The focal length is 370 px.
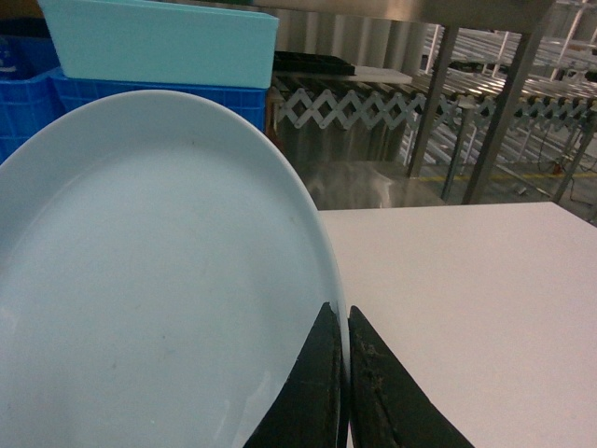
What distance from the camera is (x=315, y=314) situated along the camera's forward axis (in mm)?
100

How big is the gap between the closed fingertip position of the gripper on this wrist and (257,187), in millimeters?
49

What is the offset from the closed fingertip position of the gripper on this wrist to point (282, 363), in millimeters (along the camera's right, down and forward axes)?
(-15, 15, 6)

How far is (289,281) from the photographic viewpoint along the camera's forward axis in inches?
4.42

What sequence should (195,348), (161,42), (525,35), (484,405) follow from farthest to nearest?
(525,35), (161,42), (484,405), (195,348)

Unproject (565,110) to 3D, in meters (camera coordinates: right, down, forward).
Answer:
(1.421, -0.662, 2.012)

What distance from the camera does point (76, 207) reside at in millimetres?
149

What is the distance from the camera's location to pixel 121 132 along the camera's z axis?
13.9 centimetres

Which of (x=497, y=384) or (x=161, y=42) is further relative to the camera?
(x=161, y=42)

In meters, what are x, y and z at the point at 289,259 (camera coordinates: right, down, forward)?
(-0.004, 0.008, 0.114)

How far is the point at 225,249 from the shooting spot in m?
0.13

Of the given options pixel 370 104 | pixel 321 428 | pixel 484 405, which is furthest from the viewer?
pixel 370 104

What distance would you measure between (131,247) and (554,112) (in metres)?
2.42

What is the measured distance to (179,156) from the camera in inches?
5.41

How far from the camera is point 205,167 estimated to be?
13.3 centimetres

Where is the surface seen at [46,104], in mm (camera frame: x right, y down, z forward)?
(-380, -190, 549)

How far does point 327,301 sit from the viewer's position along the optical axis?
0.09 meters

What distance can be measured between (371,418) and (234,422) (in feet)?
0.18

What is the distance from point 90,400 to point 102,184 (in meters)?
0.08

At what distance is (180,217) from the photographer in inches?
5.30

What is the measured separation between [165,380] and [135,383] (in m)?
0.01

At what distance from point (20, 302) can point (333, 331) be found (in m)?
0.13

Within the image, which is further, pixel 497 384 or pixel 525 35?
pixel 525 35

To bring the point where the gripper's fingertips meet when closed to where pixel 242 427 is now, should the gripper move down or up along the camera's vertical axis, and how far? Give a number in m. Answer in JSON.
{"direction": "down", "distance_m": 0.033}

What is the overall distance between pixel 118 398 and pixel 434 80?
1526 millimetres

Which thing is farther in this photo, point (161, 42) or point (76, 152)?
point (161, 42)

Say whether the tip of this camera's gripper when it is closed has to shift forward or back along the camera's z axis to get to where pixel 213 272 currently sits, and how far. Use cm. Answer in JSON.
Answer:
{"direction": "forward", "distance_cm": 2.4}
